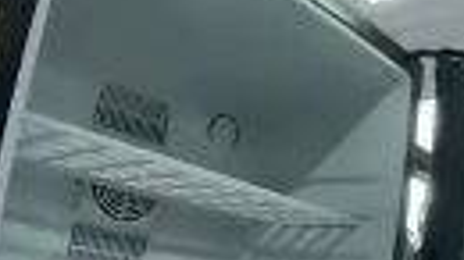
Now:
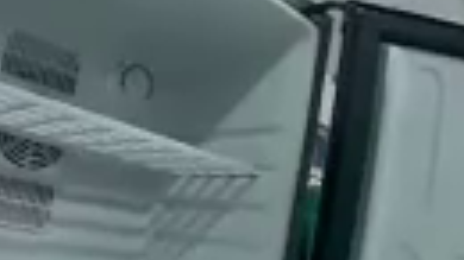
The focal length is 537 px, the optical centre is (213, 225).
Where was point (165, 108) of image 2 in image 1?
[253, 157]
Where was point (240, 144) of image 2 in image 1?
[334, 193]
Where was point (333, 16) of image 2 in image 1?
[426, 63]
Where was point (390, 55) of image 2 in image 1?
out of view
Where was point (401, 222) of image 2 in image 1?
out of view
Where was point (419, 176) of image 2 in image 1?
out of view
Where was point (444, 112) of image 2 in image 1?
out of view
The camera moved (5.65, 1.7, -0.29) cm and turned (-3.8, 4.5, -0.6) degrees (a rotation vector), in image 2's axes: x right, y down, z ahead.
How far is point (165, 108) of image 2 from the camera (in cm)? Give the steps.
Match in image 1: (253, 157)
Lens distortion: small
With the camera's turn undone = (253, 157) rotated by (3.8, -4.5, 0.6) degrees = (212, 121)
Parallax in x = 212 − 165 = 47 px
Pixels from centre = 212 − 213 = -1 px
Depth = (focal length × move right − pixels from centre × move ahead) / parallax = (537 × 5.65 − (-1) × (-0.29)) / 47 = (3034.05 − 0.29) / 47 = 3033.76 / 47 = 64.5 cm
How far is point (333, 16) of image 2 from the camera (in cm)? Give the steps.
Match in image 1: (426, 63)
Lens distortion: too large to triangulate
Depth ≈ 52.4 cm
